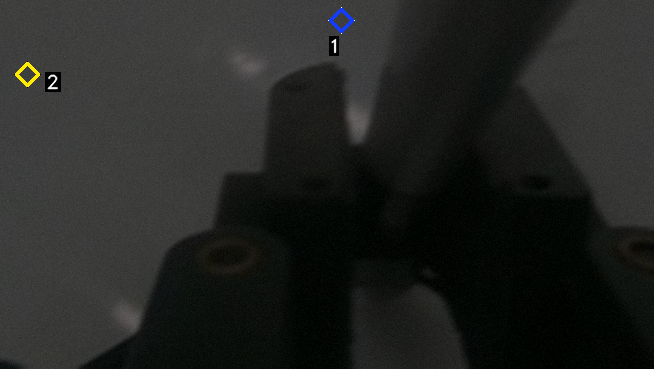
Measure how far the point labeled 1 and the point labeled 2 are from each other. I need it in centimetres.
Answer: About 7.2cm
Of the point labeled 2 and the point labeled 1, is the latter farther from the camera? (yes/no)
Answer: No
